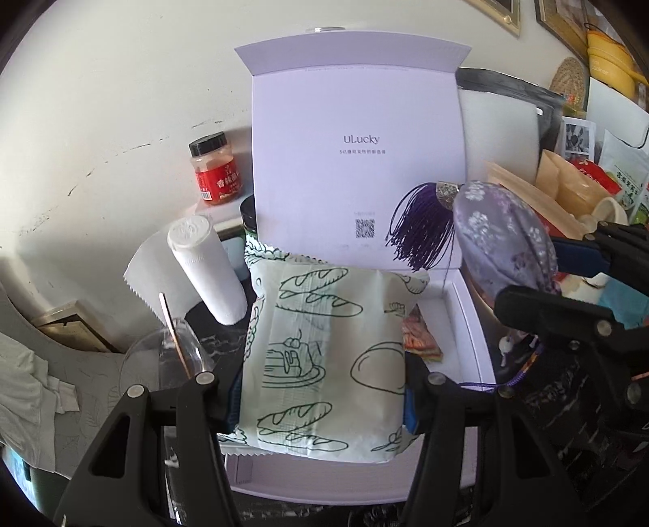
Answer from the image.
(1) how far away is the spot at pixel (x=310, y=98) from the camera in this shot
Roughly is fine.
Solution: Roughly 21 cm.
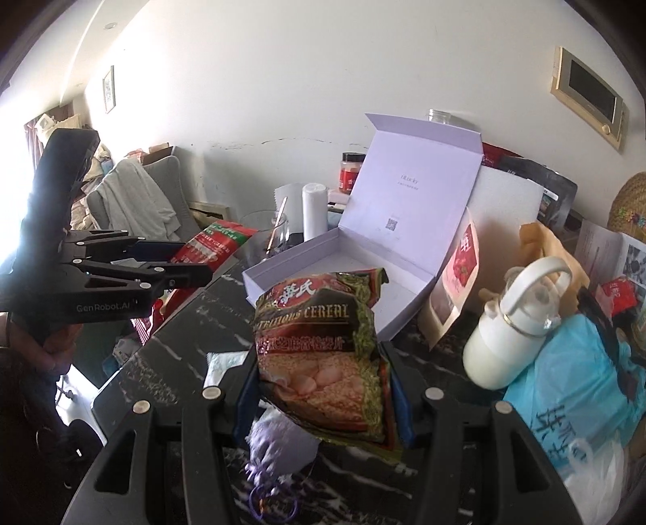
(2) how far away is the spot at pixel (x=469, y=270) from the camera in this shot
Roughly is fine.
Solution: Roughly 25 cm.
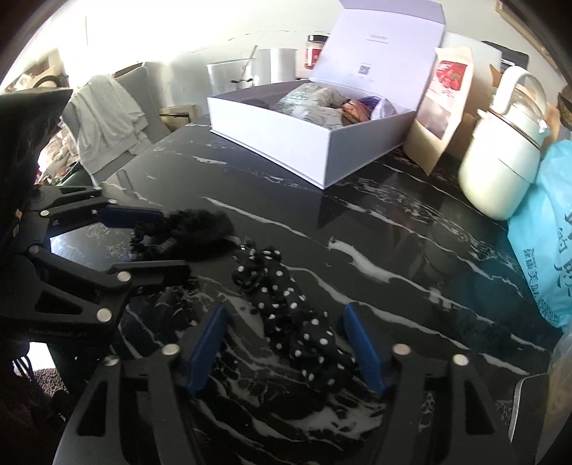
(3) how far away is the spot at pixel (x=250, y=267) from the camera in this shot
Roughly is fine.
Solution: Roughly 12 cm.
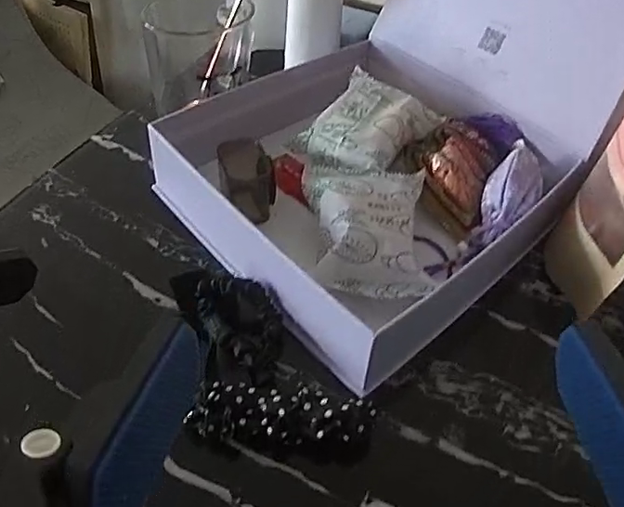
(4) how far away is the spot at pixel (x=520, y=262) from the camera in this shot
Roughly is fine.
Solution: Roughly 38 cm.
